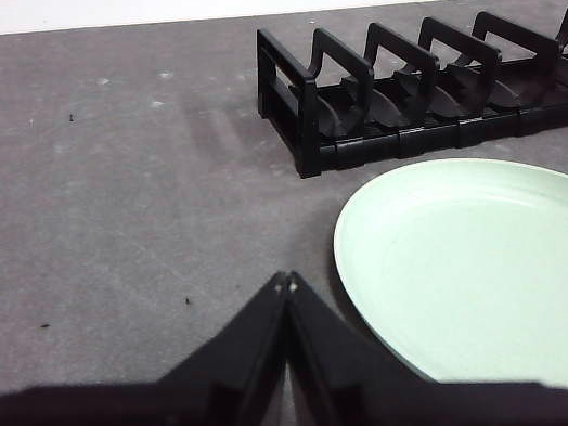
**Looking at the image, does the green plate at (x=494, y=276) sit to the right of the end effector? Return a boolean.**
true

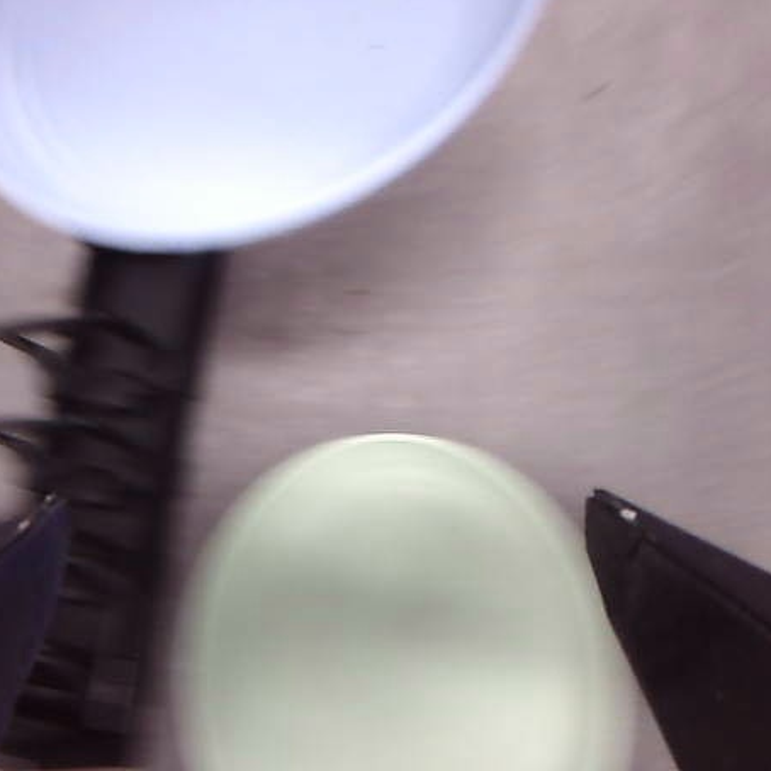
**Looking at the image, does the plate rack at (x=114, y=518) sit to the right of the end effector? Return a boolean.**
false

